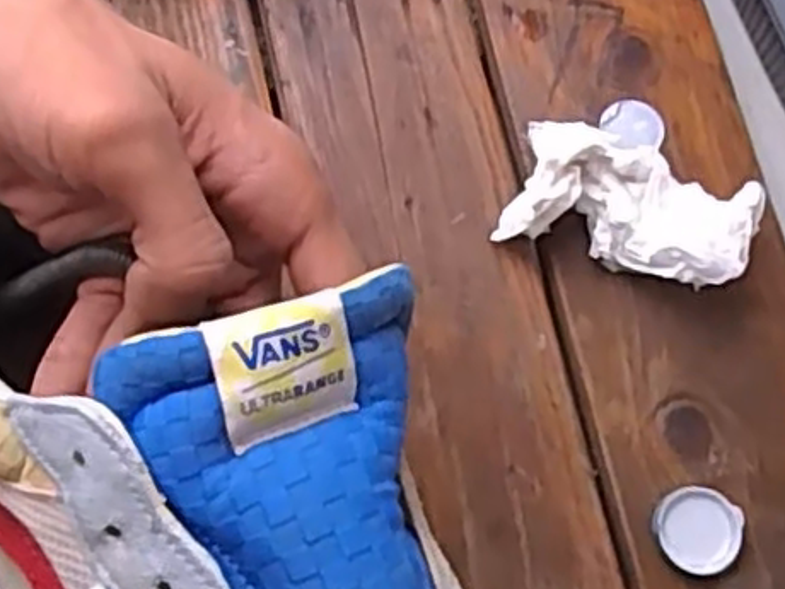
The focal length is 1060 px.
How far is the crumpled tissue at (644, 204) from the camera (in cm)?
42.1
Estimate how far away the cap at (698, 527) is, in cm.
39.9
